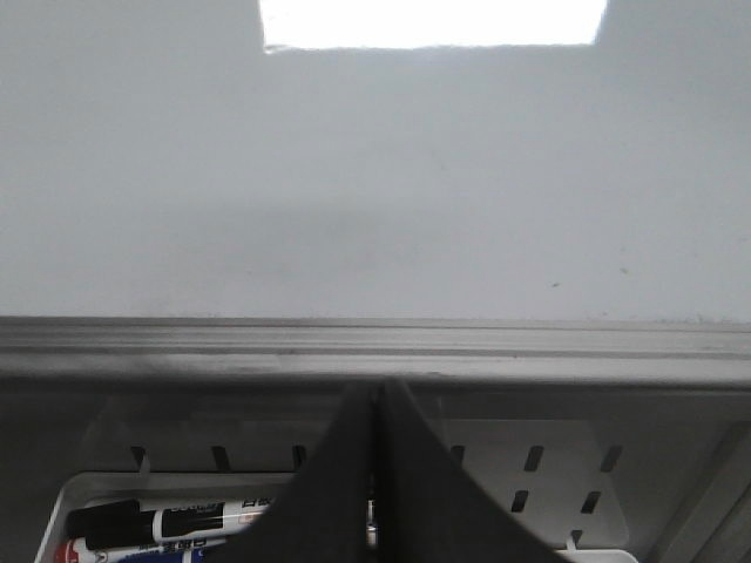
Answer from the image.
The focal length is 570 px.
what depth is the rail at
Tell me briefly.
I'd say 19.5 cm.

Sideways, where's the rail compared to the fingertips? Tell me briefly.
It's 0.1 cm left.

